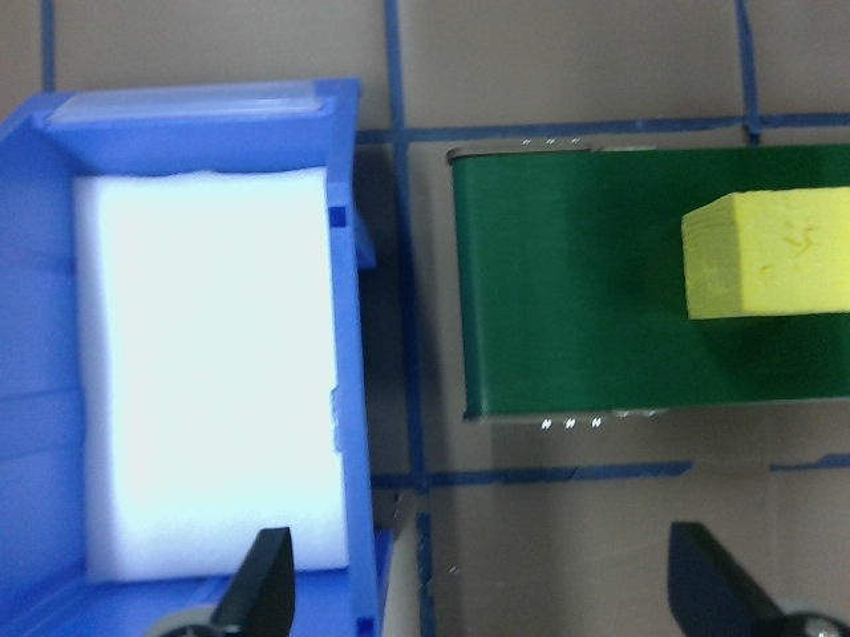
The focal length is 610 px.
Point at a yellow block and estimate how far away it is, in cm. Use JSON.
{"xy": [765, 251], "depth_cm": 31.4}
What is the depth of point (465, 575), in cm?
42.3
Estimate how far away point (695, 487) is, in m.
0.422
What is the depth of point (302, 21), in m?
0.432
